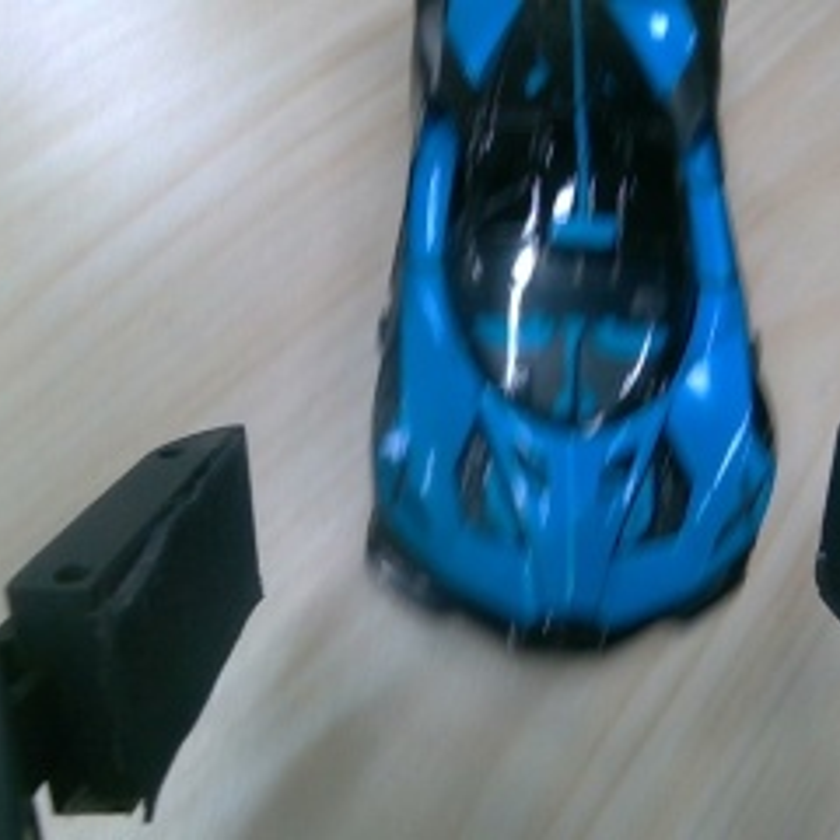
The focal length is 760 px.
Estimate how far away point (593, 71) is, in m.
0.149
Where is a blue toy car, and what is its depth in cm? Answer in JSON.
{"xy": [572, 428], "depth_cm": 12.5}
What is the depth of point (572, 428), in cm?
12.5
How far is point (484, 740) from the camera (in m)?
0.126
